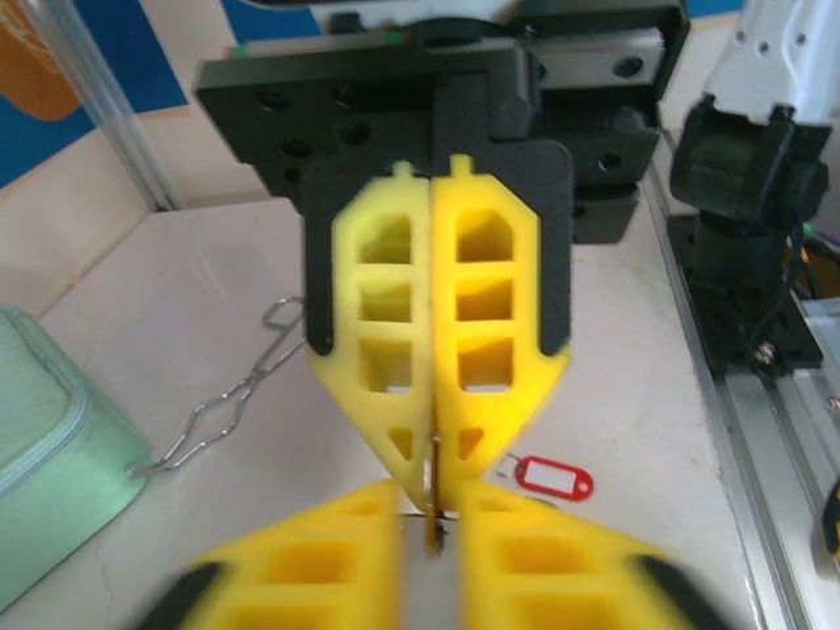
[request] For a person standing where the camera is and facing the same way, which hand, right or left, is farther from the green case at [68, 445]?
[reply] right
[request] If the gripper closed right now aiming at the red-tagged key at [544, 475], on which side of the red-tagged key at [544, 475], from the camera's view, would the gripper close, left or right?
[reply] left
